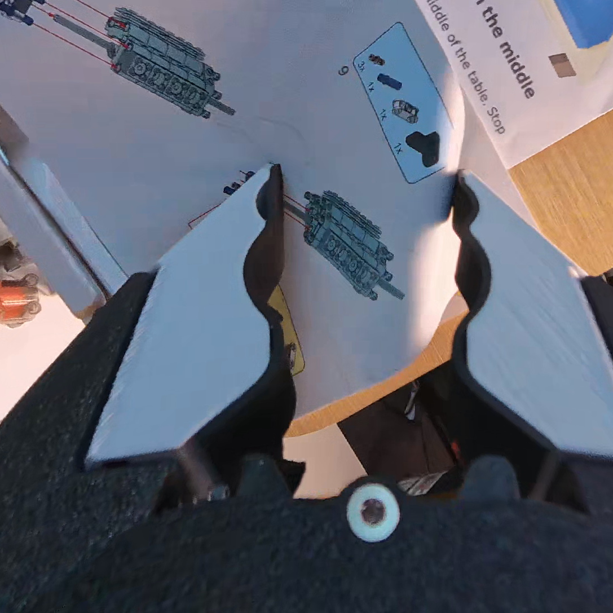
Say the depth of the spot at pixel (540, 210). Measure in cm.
13.9

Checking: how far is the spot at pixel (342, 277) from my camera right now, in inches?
5.7

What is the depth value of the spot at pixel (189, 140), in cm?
14.0

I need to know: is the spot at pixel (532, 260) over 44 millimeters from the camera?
yes

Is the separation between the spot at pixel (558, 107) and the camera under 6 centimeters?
no

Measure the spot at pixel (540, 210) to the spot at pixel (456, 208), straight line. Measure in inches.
1.6

